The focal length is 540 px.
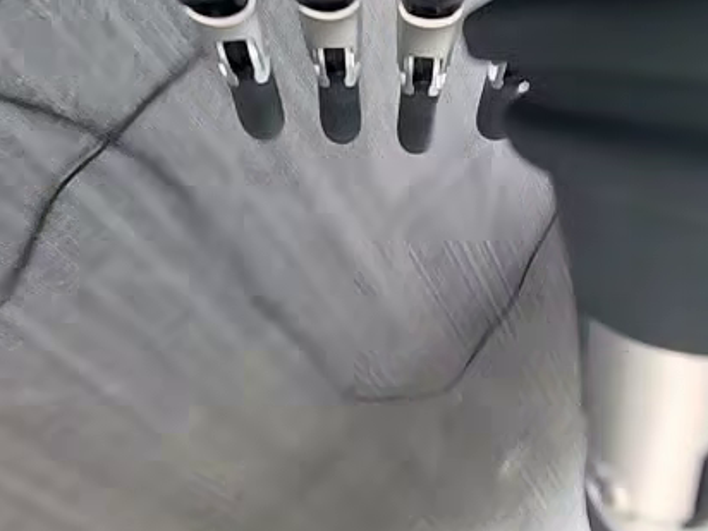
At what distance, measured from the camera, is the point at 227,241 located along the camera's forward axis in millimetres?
825

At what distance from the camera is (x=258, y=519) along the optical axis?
3.579 feet

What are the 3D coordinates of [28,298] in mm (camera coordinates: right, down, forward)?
(-396, 39, 718)

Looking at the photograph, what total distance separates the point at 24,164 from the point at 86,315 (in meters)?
0.21

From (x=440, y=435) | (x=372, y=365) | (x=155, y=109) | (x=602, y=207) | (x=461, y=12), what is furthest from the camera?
(x=440, y=435)

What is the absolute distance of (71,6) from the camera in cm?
61.9

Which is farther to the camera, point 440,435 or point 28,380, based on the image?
point 440,435

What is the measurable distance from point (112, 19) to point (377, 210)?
0.48 metres

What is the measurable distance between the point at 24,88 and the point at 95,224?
173 millimetres

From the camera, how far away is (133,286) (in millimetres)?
779

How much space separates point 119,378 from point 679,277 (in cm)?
87.0

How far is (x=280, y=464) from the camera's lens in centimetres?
107.0

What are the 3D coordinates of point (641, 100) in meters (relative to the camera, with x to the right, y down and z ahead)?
(0.027, -0.016, 0.048)

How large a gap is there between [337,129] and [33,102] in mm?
581

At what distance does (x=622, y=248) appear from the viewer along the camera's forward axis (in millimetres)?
53

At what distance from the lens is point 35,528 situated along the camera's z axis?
844 mm

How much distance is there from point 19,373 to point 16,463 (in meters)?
0.14

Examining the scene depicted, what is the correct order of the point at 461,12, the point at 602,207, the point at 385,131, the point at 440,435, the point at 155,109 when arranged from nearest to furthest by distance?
the point at 602,207, the point at 461,12, the point at 155,109, the point at 385,131, the point at 440,435

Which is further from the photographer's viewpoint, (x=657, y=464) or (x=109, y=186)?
(x=109, y=186)

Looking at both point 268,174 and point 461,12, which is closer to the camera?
point 461,12

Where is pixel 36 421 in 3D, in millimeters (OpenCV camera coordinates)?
(-418, 207, 785)

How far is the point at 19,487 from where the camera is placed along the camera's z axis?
809 mm

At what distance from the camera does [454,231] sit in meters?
1.10
